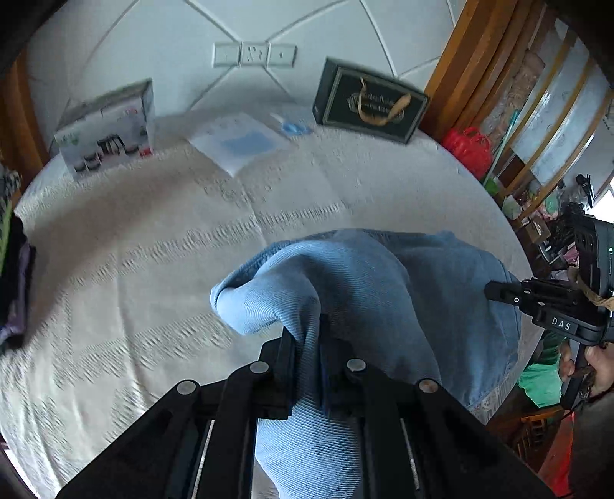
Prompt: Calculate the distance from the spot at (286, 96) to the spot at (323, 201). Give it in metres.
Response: Roughly 0.555 m.

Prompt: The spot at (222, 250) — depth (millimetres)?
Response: Roughly 292 mm.

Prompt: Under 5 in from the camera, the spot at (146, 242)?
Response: No.

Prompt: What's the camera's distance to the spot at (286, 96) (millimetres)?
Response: Roughly 668 mm.

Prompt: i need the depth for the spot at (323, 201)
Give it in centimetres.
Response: Roughly 37.5 cm.

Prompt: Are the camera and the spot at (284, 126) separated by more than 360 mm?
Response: Yes.

